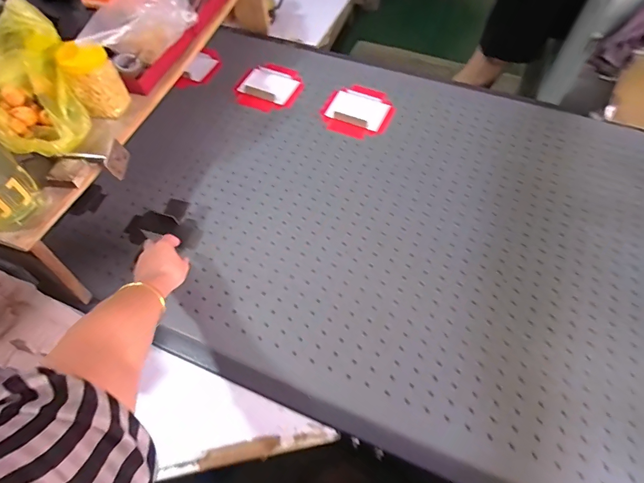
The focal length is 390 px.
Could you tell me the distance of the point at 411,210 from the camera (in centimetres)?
78.8

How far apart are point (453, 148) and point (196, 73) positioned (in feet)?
2.185

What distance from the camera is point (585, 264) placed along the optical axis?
28.63 inches

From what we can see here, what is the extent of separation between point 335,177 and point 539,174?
43.3 centimetres

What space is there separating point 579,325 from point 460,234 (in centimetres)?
24.7

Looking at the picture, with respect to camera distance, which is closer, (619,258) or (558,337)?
(558,337)

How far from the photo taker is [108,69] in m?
0.662

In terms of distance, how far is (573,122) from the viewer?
35.47 inches

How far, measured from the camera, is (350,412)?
1.978 feet

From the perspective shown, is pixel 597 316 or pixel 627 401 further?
pixel 597 316

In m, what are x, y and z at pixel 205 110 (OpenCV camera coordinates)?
(-0.313, -0.353, 1.063)

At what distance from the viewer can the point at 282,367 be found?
634 mm

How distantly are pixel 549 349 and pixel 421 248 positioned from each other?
265 millimetres

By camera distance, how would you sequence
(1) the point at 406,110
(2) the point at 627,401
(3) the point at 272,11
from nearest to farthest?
(2) the point at 627,401 → (1) the point at 406,110 → (3) the point at 272,11

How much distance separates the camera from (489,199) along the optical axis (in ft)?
2.653

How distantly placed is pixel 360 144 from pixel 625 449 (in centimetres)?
70.5

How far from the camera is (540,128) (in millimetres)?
894

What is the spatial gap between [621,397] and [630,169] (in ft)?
1.664

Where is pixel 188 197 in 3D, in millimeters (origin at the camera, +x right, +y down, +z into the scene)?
(-281, -94, 833)

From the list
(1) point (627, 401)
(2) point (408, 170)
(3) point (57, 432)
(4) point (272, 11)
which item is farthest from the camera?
(4) point (272, 11)

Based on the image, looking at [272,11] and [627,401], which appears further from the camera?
[272,11]

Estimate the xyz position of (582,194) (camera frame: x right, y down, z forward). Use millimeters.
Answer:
(538, -97, 814)

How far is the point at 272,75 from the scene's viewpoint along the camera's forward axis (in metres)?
1.033
